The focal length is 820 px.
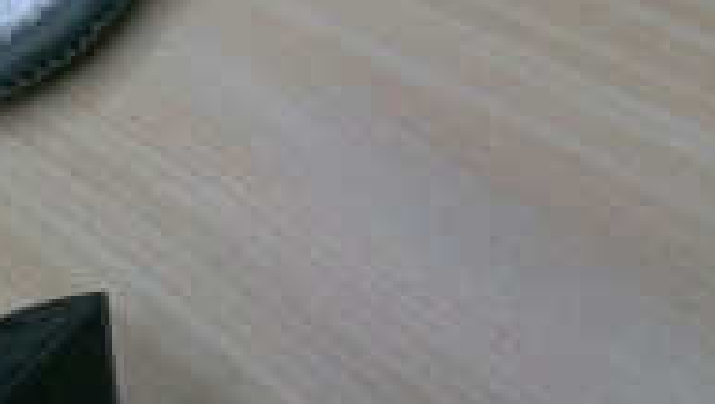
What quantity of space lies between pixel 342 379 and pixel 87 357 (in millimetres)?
35

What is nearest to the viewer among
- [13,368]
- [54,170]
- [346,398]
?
[13,368]

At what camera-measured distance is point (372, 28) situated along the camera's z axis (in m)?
0.133

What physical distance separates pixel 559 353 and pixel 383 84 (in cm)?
5.0

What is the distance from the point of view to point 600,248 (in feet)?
0.358

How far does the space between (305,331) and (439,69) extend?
1.87 inches

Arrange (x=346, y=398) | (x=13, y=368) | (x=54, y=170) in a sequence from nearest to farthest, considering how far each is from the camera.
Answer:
(x=13, y=368) < (x=346, y=398) < (x=54, y=170)

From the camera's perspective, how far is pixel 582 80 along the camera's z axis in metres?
0.125

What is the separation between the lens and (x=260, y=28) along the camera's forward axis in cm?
13.4

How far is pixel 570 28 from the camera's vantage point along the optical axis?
0.131 metres

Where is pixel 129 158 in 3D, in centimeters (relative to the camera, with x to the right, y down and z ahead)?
(-3.3, -0.6, 12.2)

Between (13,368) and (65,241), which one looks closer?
(13,368)

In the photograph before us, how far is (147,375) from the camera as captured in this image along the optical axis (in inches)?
4.08

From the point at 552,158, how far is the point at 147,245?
0.058m

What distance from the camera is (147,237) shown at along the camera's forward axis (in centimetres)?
11.4

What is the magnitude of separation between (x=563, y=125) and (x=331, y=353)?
0.049 m

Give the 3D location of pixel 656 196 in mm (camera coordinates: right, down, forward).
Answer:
(43, -1, 113)

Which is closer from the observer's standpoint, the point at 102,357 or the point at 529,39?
the point at 102,357

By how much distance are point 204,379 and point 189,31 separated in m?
0.059

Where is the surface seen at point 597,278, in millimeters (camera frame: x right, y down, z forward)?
(32, 10, 107)

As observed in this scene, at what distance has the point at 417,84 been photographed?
126 mm

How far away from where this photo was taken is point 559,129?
0.120 meters

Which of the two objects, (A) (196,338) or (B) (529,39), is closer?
(A) (196,338)
